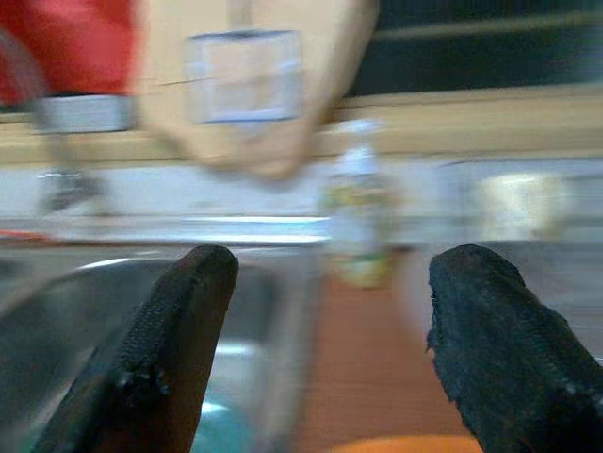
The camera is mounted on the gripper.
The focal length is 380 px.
Compared with the surface at (457, 328), is the surface at (512, 135) farther from the camera? Return JSON. Answer: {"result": true}
In terms of distance from the camera, by what margin does the surface at (350, 302) exceed the surface at (526, 345), in centimeters? Return JSON. Answer: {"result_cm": 36.7}
I need to know which of the surface at (163, 310) and the surface at (468, 249) is farther from the camera. Return JSON. Answer: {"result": "surface at (468, 249)"}
From where this photo was taken, how far away is the surface at (369, 288), in centimeters? Return JSON. Answer: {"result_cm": 45.2}
